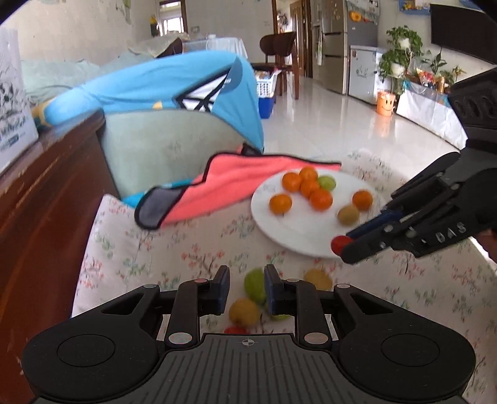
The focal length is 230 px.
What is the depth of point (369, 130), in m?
1.613
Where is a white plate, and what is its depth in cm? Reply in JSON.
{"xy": [304, 230], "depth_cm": 29.6}
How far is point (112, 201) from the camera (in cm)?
33.2
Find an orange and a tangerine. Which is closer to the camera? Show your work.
Orange: pixel (290, 181), depth ≈ 35.3 cm
Tangerine: pixel (280, 204), depth ≈ 31.1 cm
Compare the depths: 31.1 < 35.3
Answer: tangerine
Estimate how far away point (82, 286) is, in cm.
20.0
